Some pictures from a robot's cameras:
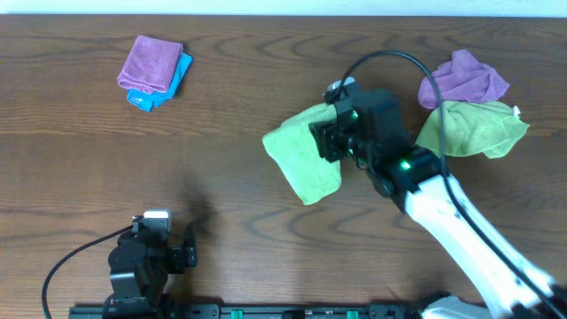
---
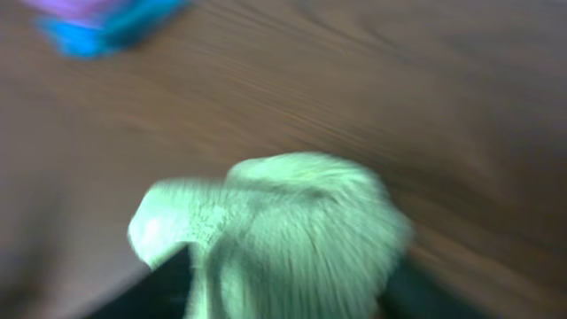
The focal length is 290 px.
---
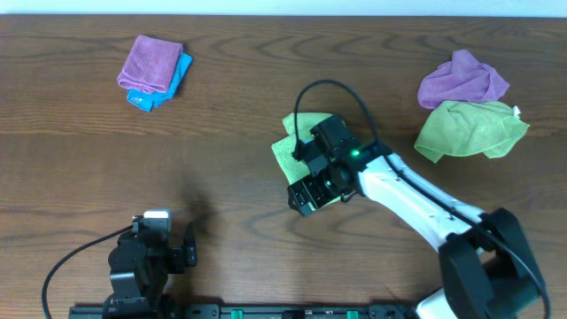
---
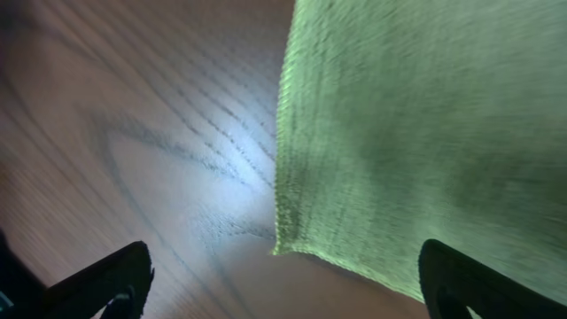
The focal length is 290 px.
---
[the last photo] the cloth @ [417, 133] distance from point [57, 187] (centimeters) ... 23.7
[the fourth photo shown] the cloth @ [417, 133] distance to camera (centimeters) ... 12.1
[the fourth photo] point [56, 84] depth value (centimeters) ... 18.3
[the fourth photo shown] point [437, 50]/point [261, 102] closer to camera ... point [437, 50]
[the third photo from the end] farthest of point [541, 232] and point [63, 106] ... point [63, 106]
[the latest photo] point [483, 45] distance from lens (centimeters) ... 10.7
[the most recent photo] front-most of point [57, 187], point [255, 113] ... point [255, 113]
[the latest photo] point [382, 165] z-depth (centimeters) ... 12.9
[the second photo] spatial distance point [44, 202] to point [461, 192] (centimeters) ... 45.8
